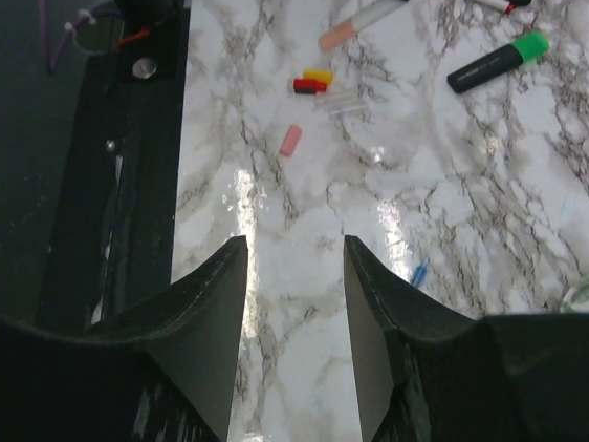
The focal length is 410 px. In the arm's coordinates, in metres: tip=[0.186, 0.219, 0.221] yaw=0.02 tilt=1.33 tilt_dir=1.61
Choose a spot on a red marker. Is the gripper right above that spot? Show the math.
Red marker: pixel (501, 5)
Where the gripper would land: (330, 329)
Offset right in the image ≈ 0.202 m
Offset up in the image ≈ 0.333 m
Image right, in the arm's axes = (cos(yaw), sin(yaw)) = (cos(0.02), sin(0.02)) = (1.000, 0.020)
Image up, in the arm's axes = (-sin(yaw), cos(yaw)) = (-0.020, 1.000)
Move = offset right × image right + offset up × image up = 0.202 × (1.000, 0.020) + 0.333 × (-0.020, 1.000) = (0.195, 0.337) m
Target = tip + move = (0.186, 0.219) + (0.195, 0.337) = (0.381, 0.556) m
Length of the move = √(0.195² + 0.337²) = 0.389 m
Lined up (within 0.02 m)? 0.389 ≥ 0.02, so no
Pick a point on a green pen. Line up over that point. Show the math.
Green pen: pixel (531, 45)
Where the gripper would land: (330, 329)
Offset right in the image ≈ 0.214 m
Offset up in the image ≈ 0.265 m
Image right, in the arm's axes = (cos(yaw), sin(yaw)) = (cos(0.02), sin(0.02)) = (1.000, 0.020)
Image up, in the arm's axes = (-sin(yaw), cos(yaw)) = (-0.020, 1.000)
Move = offset right × image right + offset up × image up = 0.214 × (1.000, 0.020) + 0.265 × (-0.020, 1.000) = (0.209, 0.269) m
Target = tip + move = (0.186, 0.219) + (0.209, 0.269) = (0.395, 0.488) m
Length of the move = √(0.209² + 0.269²) = 0.341 m
Lined up before the move (within 0.02 m)? 0.341 ≥ 0.02, so no
